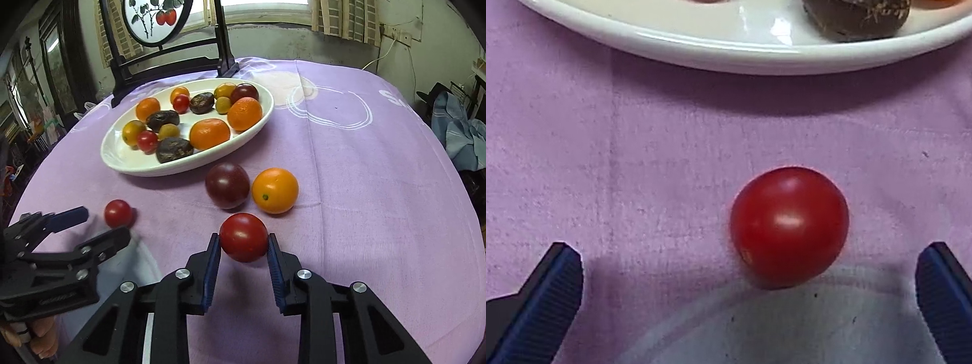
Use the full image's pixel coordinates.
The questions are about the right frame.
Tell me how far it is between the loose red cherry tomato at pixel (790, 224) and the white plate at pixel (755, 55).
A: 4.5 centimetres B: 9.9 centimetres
A: 4.5 centimetres
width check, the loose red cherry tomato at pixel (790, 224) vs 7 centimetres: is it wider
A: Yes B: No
B: No
